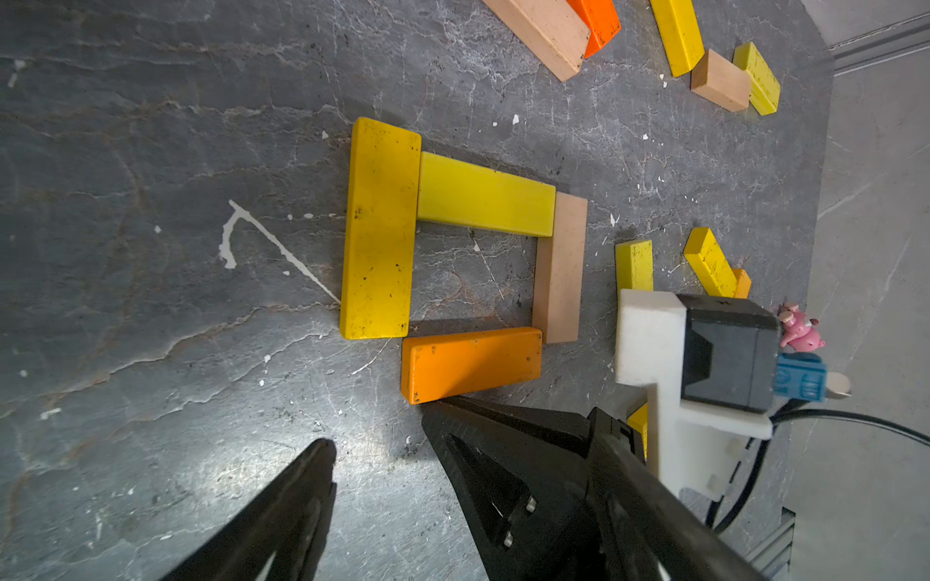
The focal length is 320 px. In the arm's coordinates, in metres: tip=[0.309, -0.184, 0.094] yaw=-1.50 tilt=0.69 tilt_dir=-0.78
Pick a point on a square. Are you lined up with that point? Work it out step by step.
Square: pixel (473, 364)
Spot straight below the gripper: (380, 381)
Offset right in the picture ≈ 0.045 m
Offset up in the picture ≈ 0.005 m
Picture right, in the arm's axes = (cos(yaw), sin(yaw)) = (cos(-1.50), sin(-1.50)) = (0.071, -0.997)
Picture up, in the arm's axes = (-sin(yaw), cos(yaw)) = (0.997, 0.071)
Move = offset right · picture right + offset up · picture up = 0.045 · (0.071, -0.997) + 0.005 · (0.997, 0.071) = (0.008, -0.045) m
Goal = tip + move = (0.309, -0.184) + (0.008, -0.045) = (0.317, -0.229) m
Distance to move = √(0.008² + (-0.045)²) = 0.046 m
Lined up (within 0.02 m)? 0.046 ≥ 0.02, so no
